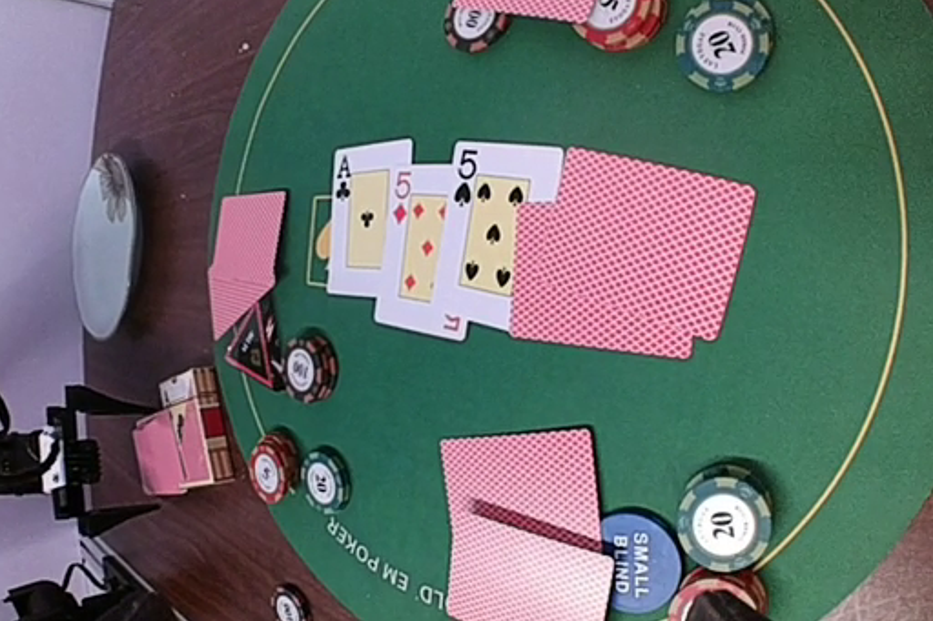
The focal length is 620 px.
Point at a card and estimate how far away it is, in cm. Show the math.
Position in the image: (361, 170)
Edge pixels: (367, 296), (373, 143)
Size in pixels = √((373 - 367)² + (296 - 143)²) = 153 px
True size ≈ 8.8 cm
Depth = focal length · true size / size in pixels = 620 · 8.8 / 153 = 35.7 cm
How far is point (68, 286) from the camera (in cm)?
72.1
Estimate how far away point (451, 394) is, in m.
0.313
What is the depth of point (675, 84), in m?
0.232
